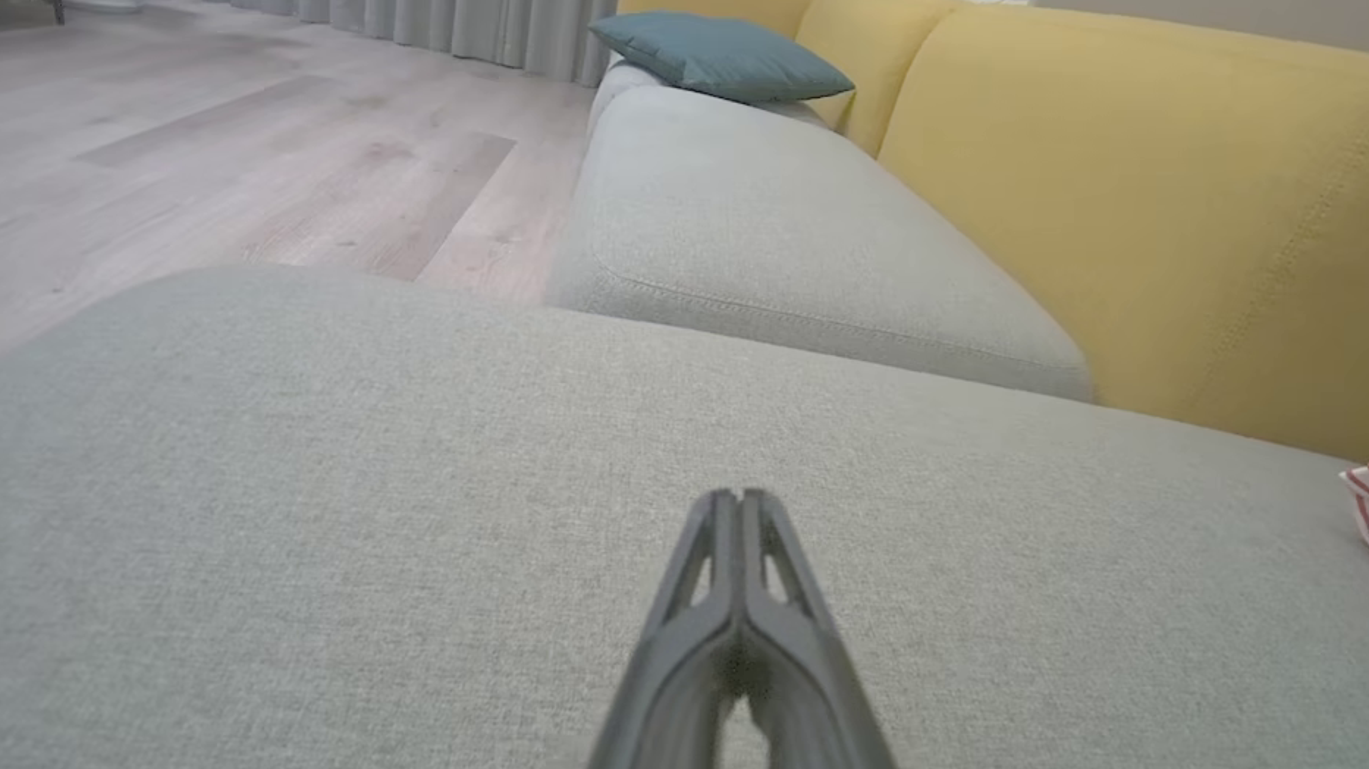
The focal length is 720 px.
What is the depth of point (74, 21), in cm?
220.8
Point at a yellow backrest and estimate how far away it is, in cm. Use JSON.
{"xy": [1265, 207], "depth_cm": 63.6}
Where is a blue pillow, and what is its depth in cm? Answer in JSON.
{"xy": [716, 56], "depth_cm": 156.7}
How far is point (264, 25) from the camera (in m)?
2.852
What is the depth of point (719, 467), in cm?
32.8
